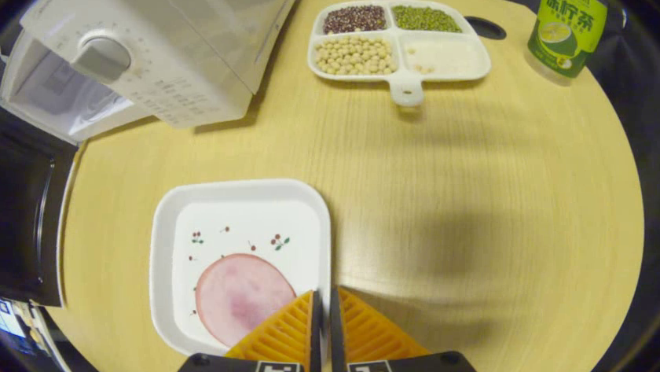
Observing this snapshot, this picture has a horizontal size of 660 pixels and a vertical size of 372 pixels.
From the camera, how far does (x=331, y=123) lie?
193 mm

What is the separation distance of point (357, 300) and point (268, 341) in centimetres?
5.7

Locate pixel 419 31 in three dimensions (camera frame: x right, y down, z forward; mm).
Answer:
(88, -168, 186)

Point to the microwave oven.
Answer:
(165,17)

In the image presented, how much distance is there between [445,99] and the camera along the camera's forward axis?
0.176 m

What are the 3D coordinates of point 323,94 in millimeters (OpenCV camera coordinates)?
(-5, -90, 205)

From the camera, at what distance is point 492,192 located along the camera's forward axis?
0.146m

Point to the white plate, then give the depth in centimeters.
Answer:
(215, 208), 18.5 centimeters

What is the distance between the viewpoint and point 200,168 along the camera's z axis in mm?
213

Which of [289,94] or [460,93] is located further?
[289,94]

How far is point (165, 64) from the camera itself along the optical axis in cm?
11.7

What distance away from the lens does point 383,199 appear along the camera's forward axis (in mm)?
164

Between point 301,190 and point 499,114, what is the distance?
0.558 feet

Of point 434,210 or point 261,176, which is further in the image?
point 261,176

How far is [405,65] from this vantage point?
18.5cm

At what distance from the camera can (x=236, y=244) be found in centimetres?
17.1

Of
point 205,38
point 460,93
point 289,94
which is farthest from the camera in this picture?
point 289,94

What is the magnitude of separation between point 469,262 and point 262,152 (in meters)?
0.179

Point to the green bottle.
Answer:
(567, 22)

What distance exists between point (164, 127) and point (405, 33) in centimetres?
29.3

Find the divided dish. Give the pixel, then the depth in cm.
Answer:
[397, 46], 19.4 cm
